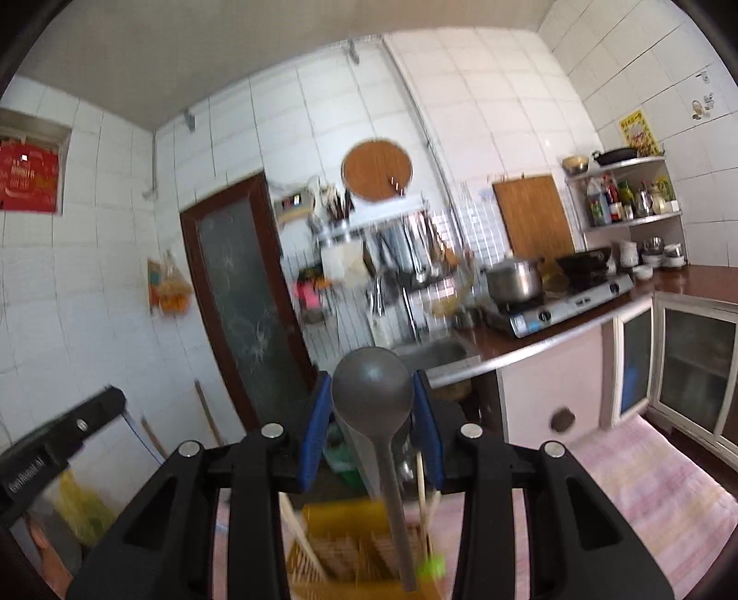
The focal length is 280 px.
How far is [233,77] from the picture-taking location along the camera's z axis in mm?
1279

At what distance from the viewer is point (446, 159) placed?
1374mm

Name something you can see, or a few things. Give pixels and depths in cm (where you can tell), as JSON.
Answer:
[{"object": "grey-brown spoon", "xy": [373, 401], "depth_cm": 11.3}, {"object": "green-tipped utensil", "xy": [431, 565]}, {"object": "yellow basket", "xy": [351, 559]}]

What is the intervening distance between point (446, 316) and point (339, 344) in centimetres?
58.3

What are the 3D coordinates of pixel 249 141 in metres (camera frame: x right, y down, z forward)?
(-0.737, -0.991, 1.422)

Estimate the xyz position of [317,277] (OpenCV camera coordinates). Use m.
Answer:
(-0.262, -0.128, 1.385)

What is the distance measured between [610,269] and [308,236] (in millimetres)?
1733

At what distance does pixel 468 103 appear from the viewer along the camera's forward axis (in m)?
1.32

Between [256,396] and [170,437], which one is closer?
[170,437]

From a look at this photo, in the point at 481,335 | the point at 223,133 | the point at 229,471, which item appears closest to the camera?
the point at 229,471

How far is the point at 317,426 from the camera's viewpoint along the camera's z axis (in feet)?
0.28

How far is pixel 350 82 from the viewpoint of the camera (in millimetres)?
1349

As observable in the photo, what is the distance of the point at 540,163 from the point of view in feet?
4.39

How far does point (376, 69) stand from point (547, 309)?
1663 mm

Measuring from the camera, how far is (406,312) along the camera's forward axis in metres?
1.38

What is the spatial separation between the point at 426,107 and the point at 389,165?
0.47 m

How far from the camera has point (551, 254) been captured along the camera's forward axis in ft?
4.46

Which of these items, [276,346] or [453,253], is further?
[276,346]
